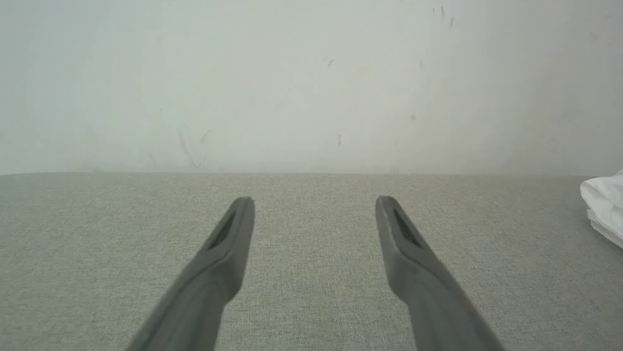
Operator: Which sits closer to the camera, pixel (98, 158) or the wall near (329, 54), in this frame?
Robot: the wall near (329, 54)
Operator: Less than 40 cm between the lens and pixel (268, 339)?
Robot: yes
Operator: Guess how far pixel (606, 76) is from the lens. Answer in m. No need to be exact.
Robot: It's about 0.51 m away.
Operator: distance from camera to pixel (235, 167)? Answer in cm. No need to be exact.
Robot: Looks like 56 cm.
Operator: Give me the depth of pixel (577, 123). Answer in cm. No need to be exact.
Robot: 56 cm or so.
